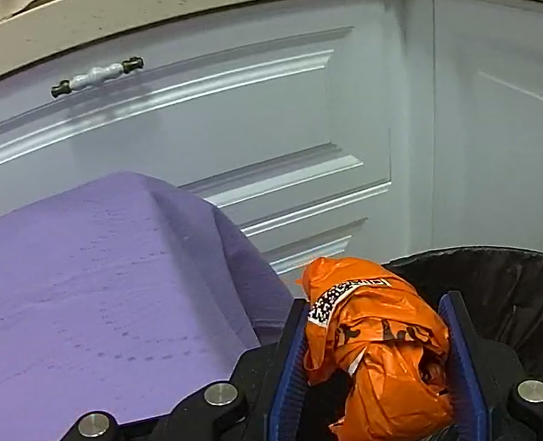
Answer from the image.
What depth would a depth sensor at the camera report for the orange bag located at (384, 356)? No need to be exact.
0.09 m.
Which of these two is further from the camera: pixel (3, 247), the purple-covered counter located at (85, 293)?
Pixel (3, 247).
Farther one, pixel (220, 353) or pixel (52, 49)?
Pixel (52, 49).
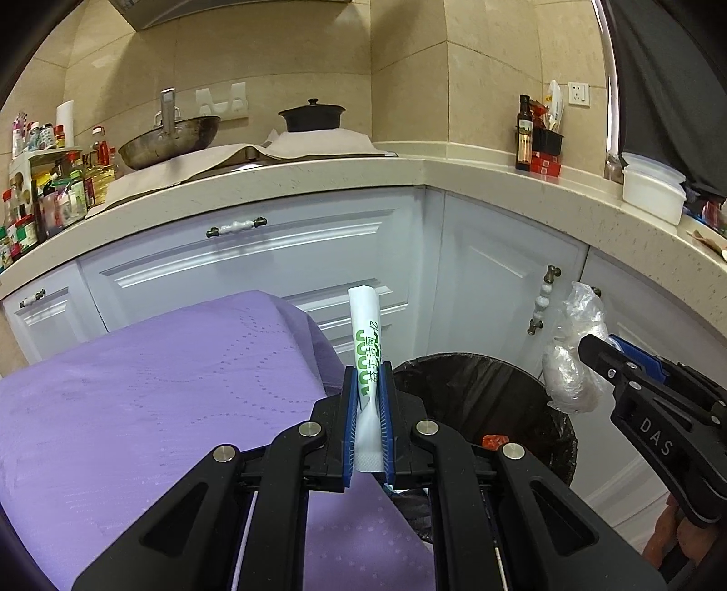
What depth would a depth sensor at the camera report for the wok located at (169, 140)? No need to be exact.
0.45 m.
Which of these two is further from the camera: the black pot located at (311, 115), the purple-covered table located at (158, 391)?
The black pot.
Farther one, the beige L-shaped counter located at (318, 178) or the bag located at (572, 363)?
The beige L-shaped counter.
